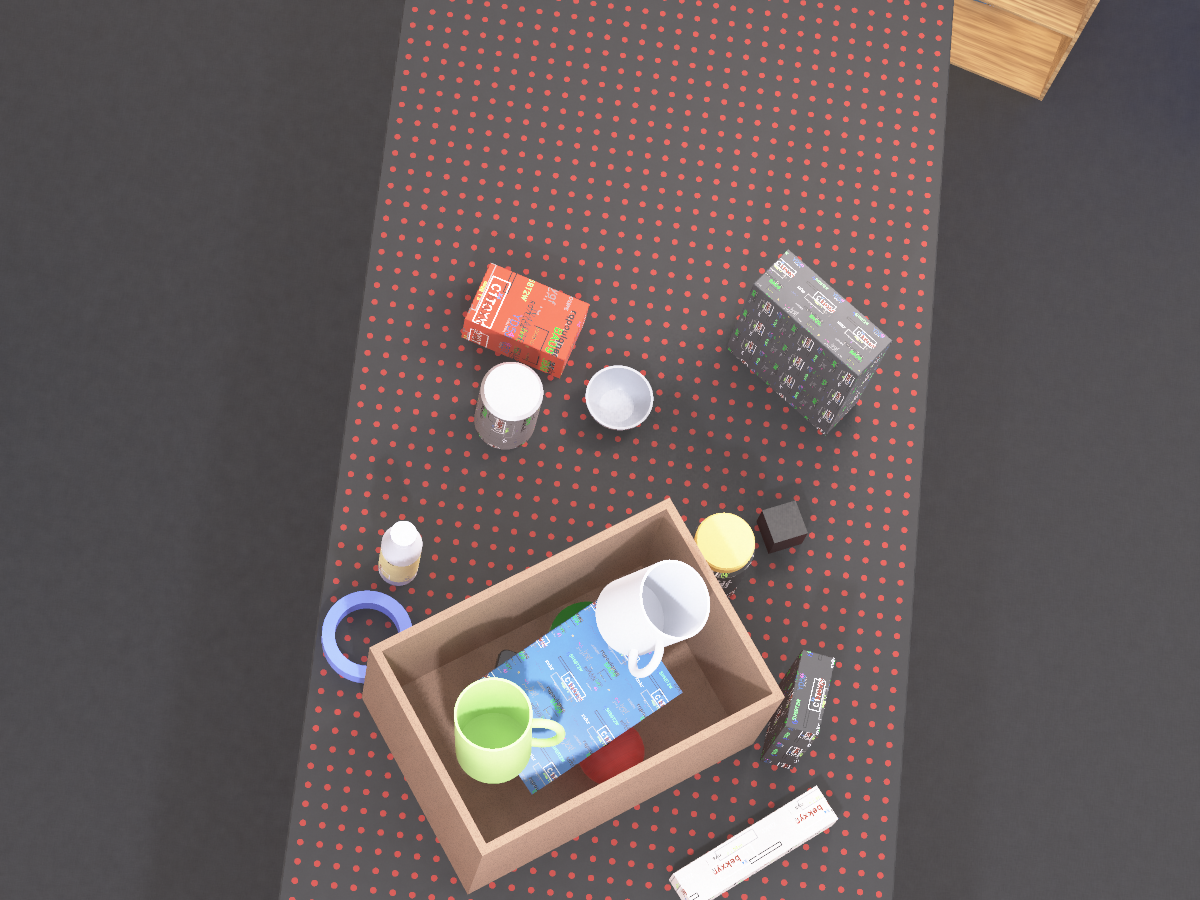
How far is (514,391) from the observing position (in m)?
3.457

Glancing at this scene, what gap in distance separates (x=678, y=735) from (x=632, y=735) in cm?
9.6

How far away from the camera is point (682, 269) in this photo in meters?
3.653

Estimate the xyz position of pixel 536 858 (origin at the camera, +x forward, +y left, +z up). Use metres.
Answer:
(3.390, 0.073, -0.469)

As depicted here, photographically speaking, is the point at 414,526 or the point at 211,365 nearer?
the point at 414,526

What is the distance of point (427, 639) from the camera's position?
3285 mm

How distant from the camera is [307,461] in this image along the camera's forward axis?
4287mm

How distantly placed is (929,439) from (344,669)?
1298 millimetres

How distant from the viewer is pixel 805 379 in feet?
11.552

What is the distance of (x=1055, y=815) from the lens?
166.92 inches

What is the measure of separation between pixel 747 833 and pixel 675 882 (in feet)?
0.328

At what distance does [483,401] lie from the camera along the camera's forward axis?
345.2cm

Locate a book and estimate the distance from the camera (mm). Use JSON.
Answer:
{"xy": [581, 693], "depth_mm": 3318}

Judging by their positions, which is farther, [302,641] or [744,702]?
[302,641]

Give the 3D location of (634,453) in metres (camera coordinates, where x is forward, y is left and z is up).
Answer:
(3.566, -0.042, -0.004)

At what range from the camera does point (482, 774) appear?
10.667 ft

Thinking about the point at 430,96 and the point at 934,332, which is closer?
the point at 430,96

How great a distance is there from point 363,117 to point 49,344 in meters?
0.592
